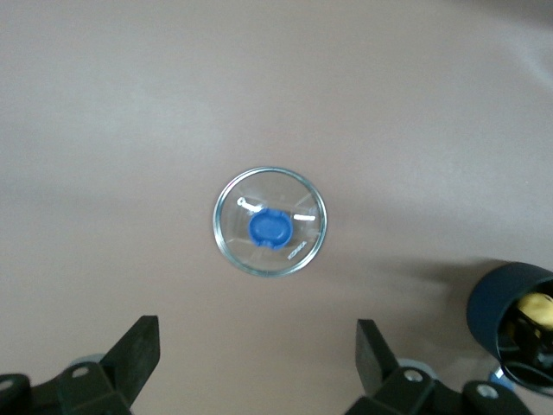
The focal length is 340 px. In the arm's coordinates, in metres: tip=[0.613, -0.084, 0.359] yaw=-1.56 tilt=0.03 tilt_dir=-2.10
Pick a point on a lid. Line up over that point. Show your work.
Lid: at (270, 215)
Going straight down, the gripper lands at: (266, 233)
Offset right in the picture ≈ 0.005 m
Offset up in the picture ≈ 0.025 m
Picture right, in the arm's axes = (cos(yaw), sin(yaw)) = (cos(-1.56), sin(-1.56)) = (0.011, -1.000)
Picture up, in the arm's axes = (-sin(yaw), cos(yaw)) = (1.000, 0.011)
Move = offset right * picture right + offset up * picture up = 0.005 * (0.011, -1.000) + 0.025 * (1.000, 0.011) = (0.025, -0.005) m
Goal = tip + move = (0.613, -0.084) + (0.025, -0.005) = (0.638, -0.089) m
Length of the move = sqrt(0.025^2 + (-0.005)^2) = 0.025 m
Lined up before moving (within 0.02 m)? 0.025 >= 0.02, so no
